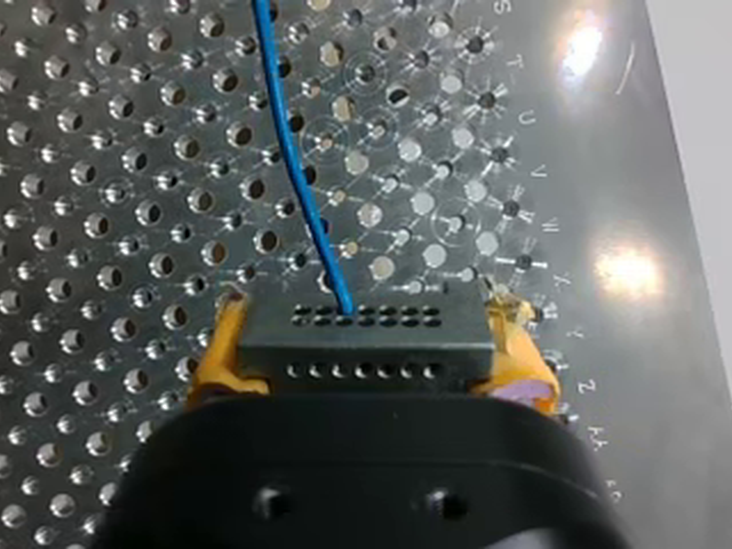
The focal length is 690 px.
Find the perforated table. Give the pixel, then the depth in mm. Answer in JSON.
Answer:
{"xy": [53, 229], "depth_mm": 268}

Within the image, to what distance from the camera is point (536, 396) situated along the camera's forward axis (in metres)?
0.114

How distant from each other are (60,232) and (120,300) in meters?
0.034

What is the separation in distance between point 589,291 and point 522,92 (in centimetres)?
8.0

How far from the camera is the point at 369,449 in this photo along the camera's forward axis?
0.257ft

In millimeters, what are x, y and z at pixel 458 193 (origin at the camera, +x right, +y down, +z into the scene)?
(35, -31, 264)

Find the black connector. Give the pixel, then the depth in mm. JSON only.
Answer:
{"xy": [362, 344], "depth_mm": 109}

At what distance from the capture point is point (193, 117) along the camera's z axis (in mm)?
268

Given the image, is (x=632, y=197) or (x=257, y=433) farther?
(x=632, y=197)

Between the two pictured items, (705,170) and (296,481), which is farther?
(705,170)

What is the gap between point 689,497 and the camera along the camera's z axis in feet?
0.866

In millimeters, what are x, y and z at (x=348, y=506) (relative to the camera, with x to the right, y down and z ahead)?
(-2, 24, 71)

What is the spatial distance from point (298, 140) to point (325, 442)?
201 mm

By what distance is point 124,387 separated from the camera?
0.893ft

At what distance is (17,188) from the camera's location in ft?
0.876

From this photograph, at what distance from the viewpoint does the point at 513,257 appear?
0.868 feet

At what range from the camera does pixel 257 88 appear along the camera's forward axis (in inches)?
10.50

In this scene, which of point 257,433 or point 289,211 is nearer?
point 257,433

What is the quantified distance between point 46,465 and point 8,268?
79 millimetres
